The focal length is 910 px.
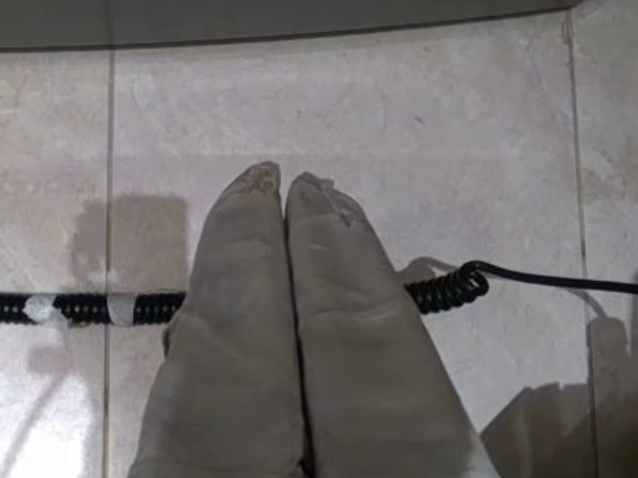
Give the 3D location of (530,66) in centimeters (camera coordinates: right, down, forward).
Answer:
(14.9, -12.5, 68.8)

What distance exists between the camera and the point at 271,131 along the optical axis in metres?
0.656

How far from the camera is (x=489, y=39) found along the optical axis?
68.8 centimetres

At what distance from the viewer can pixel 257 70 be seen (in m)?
0.662

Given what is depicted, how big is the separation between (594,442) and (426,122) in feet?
0.821

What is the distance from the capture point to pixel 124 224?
63.3 cm

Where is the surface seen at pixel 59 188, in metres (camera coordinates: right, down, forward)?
(-0.185, -0.036, 0.631)

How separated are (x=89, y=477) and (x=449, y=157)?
0.337 metres

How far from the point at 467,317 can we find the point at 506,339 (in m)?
0.030

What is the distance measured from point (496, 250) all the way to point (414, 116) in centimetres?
11.2

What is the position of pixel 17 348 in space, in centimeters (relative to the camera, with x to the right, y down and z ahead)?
(-20.9, 7.5, 60.8)

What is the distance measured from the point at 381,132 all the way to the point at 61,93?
23.1cm

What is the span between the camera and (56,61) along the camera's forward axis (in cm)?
64.5

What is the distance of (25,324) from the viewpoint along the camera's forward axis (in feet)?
1.971

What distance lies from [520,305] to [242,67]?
0.847 ft

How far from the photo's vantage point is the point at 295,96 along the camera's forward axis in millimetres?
663

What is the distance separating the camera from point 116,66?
2.132 ft

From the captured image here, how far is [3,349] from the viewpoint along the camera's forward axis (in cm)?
60.6
